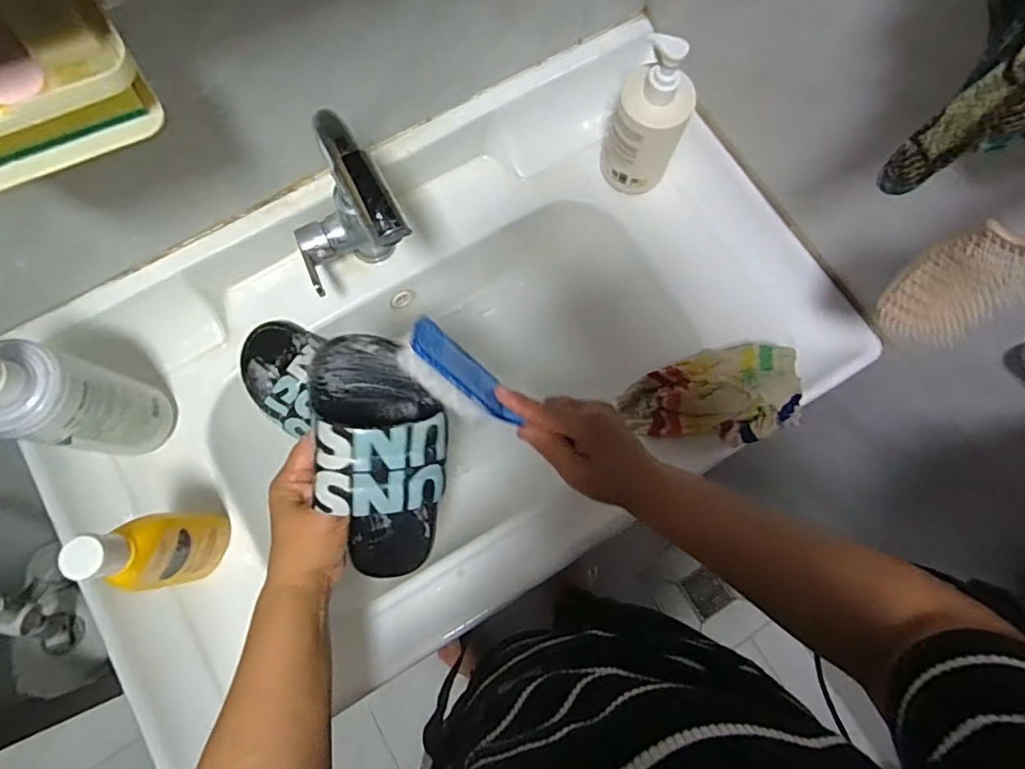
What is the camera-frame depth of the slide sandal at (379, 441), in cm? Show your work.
Edges: (374, 335), (388, 577)
Actual size across the line of sight ≈ 19.1 cm
Size in pixels = √((388 − 374)² + (577 − 335)²) = 242 px
Focal length ≈ 560 px
Depth = focal length × actual size ÷ size in pixels = 560 × 19.1 ÷ 242 = 44.2 cm
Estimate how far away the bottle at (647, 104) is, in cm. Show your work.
Edges: (685, 40), (614, 189)
Actual size across the line of sight ≈ 17.2 cm
Size in pixels = √((685 − 614)² + (189 − 40)²) = 165 px
Depth = focal length × actual size ÷ size in pixels = 560 × 17.2 ÷ 165 = 58.4 cm
